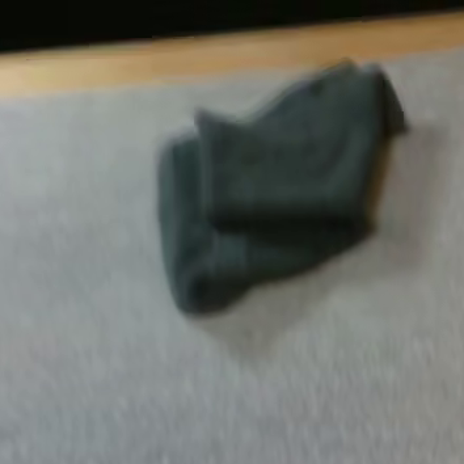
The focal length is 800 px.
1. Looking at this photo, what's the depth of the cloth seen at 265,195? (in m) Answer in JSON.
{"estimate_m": 0.532}
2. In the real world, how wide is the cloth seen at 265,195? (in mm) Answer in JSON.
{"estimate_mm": 162}
